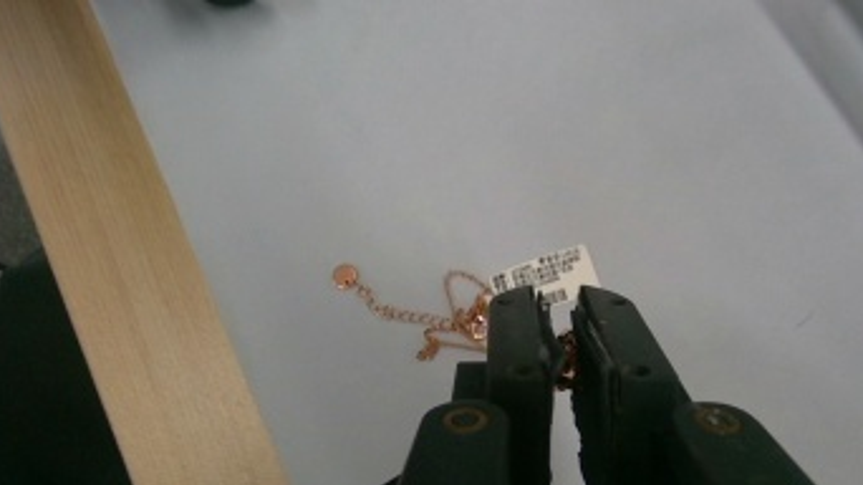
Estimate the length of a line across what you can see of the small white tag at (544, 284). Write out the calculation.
Actual size ≈ 1.4 cm
Opposite edges: (536, 258), (551, 303)
Size in the image = √((551 − 536)² + (303 − 258)²) = 47 px
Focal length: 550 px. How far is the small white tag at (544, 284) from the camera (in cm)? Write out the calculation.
Depth = focal length × actual size ÷ size in the image = 550 × 1.4 ÷ 47 = 16.4 cm
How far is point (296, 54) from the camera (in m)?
0.18
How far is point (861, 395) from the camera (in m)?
0.15
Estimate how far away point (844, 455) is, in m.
0.15
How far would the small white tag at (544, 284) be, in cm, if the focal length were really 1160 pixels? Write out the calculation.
Depth = focal length × actual size ÷ size in the image = 1160 × 1.4 ÷ 47 = 34.6 cm
